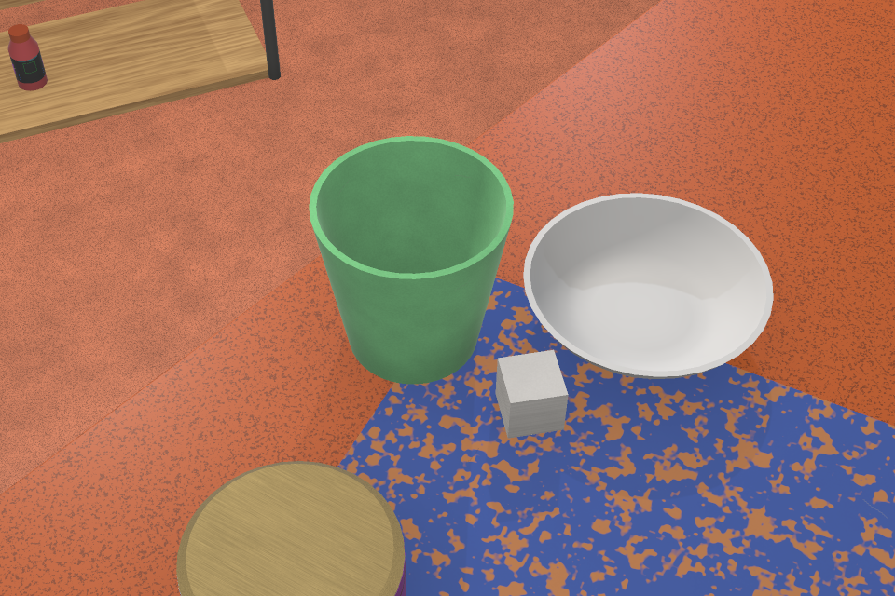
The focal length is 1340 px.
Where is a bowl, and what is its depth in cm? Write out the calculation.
Location: (648, 285)
Edge pixels: (525, 260), (770, 312)
Size in pixels = sqrt((770 - 525)^2 + (312 - 260)^2) = 250 px
Real size ≈ 11.1 cm
Depth = focal length * real size / size in pixels = 1340 * 11.1 / 250 = 59.5 cm
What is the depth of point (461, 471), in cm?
56.4
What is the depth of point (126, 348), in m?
1.773
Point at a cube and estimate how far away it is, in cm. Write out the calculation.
Location: (530, 394)
Edge pixels: (525, 353), (537, 433)
Size in pixels = sqrt((537 - 525)^2 + (433 - 353)^2) = 81 px
Real size ≈ 3.4 cm
Depth = focal length * real size / size in pixels = 1340 * 3.4 / 81 = 56.2 cm
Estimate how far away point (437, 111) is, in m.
2.101
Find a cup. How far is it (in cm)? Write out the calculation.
Location: (411, 232)
Edge pixels: (389, 138), (461, 366)
Size in pixels = sqrt((461 - 389)^2 + (366 - 138)^2) = 239 px
Real size ≈ 10.5 cm
Depth = focal length * real size / size in pixels = 1340 * 10.5 / 239 = 58.9 cm
